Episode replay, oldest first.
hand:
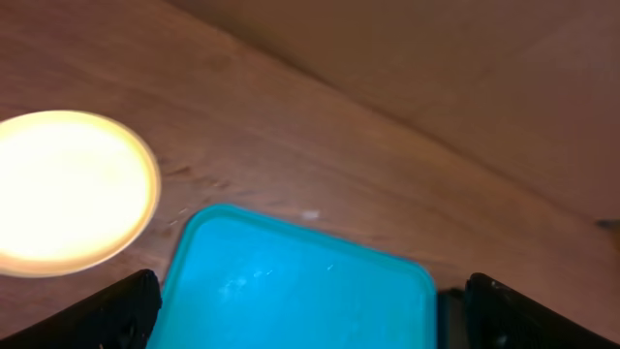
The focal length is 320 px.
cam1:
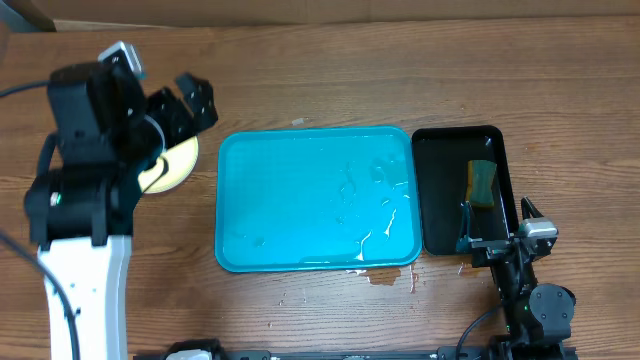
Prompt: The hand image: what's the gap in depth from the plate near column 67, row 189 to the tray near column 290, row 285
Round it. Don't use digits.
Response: Eight centimetres

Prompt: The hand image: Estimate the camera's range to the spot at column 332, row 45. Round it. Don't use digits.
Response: Fifty-one centimetres

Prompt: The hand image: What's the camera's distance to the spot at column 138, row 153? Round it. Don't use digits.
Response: Forty centimetres

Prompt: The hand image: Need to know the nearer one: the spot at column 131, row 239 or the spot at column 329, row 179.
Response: The spot at column 131, row 239

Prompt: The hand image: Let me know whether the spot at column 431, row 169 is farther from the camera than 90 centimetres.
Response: No

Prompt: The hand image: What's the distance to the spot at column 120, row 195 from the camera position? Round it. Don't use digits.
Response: Thirty-eight centimetres

